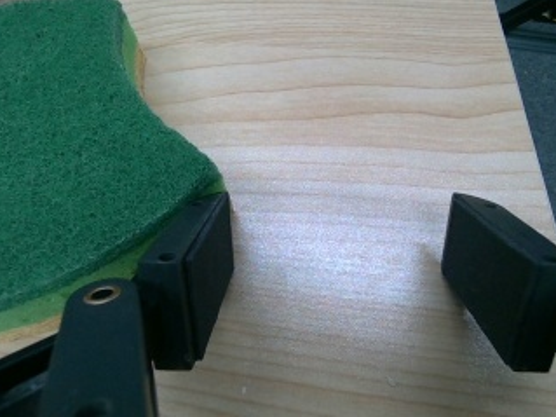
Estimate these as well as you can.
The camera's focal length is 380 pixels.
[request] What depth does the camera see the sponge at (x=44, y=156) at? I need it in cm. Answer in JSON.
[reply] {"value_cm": 9.7}
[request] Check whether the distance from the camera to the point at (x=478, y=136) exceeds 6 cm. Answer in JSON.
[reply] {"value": true}
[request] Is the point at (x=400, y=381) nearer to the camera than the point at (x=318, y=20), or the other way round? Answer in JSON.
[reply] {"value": "point at (x=400, y=381)"}
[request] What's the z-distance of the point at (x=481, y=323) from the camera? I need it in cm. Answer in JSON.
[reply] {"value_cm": 7.7}
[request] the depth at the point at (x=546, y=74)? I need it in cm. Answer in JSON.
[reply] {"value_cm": 110.7}
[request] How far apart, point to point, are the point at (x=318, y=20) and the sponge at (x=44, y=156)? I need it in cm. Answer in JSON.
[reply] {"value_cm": 11.9}
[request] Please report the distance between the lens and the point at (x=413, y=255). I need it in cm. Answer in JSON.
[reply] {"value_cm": 10.9}
